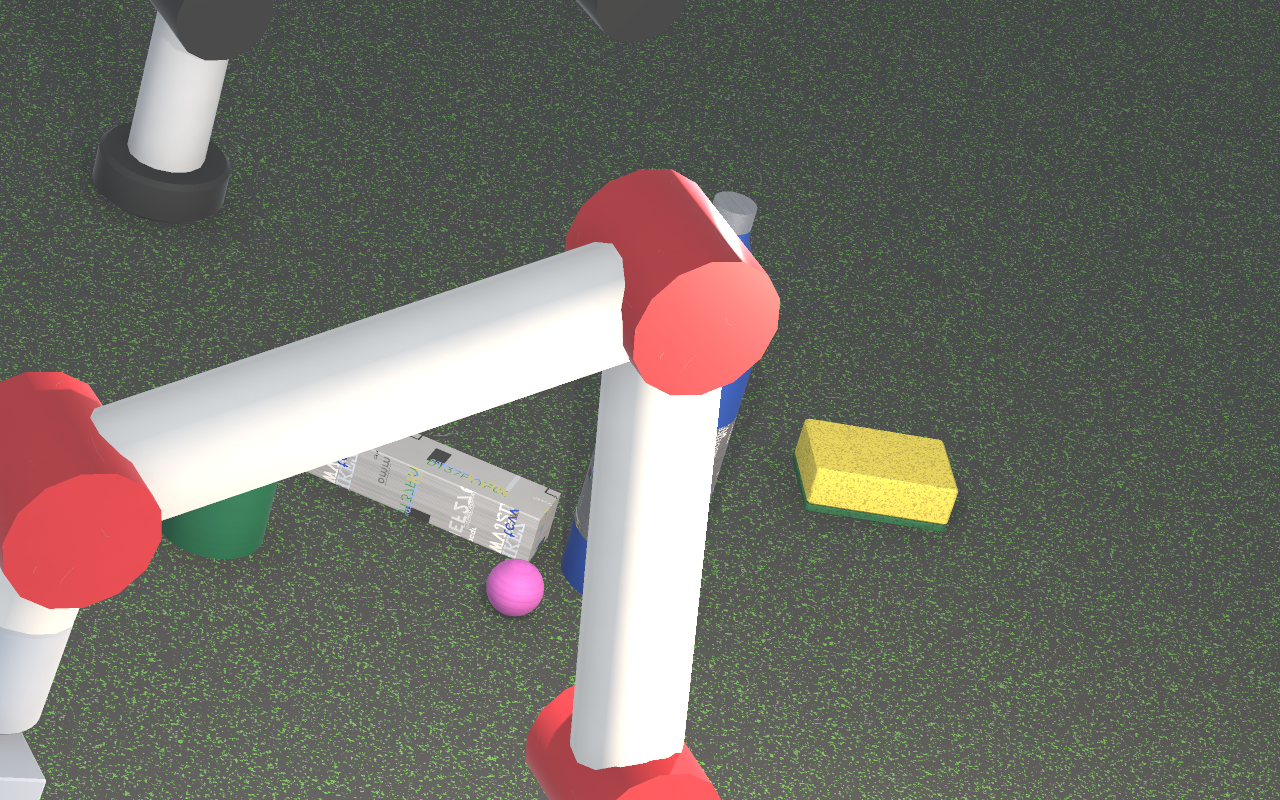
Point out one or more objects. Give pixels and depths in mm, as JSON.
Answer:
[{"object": "sponge", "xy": [874, 475], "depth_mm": 3277}]

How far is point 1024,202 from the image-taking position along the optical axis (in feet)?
12.478

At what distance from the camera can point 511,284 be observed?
2379 mm

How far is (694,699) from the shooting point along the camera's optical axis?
303.8cm

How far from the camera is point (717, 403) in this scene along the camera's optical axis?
8.052 ft

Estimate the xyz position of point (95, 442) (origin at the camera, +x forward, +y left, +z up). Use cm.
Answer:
(230.4, 28.3, -2.2)

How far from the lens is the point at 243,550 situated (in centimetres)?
304.0

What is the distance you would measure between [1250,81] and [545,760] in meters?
1.711

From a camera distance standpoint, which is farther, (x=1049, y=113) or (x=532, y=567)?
(x=1049, y=113)

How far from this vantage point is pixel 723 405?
3032 mm

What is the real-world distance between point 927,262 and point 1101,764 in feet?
2.232

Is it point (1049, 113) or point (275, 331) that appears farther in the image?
point (1049, 113)

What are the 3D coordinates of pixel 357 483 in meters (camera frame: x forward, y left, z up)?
(3.144, 0.200, -0.059)

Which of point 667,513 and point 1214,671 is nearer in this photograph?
point 667,513

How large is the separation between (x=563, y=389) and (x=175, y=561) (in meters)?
0.431

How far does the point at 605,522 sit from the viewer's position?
2.491m

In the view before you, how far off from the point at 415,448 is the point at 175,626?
0.268 meters

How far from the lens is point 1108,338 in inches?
143.06
